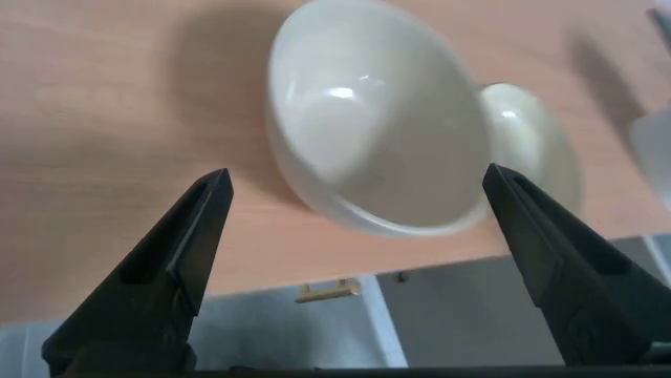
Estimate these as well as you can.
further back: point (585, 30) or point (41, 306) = point (585, 30)
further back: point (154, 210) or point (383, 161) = point (383, 161)
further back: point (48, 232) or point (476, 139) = point (476, 139)
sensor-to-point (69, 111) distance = 0.163m
